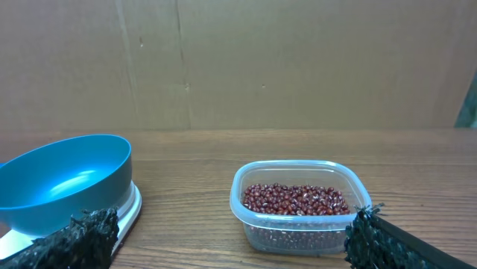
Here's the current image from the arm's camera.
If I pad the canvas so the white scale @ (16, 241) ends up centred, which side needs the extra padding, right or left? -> left
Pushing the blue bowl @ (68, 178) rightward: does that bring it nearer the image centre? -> yes
